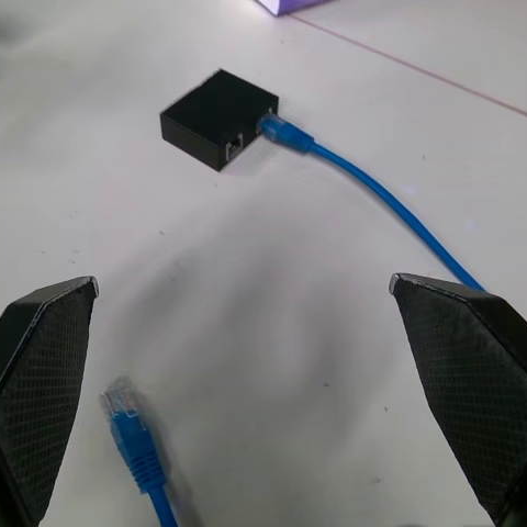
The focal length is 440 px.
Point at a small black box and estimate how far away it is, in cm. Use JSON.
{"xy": [211, 123], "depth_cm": 22.7}
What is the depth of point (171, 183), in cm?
22.6
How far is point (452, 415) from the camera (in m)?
0.079
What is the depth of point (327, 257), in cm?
19.6
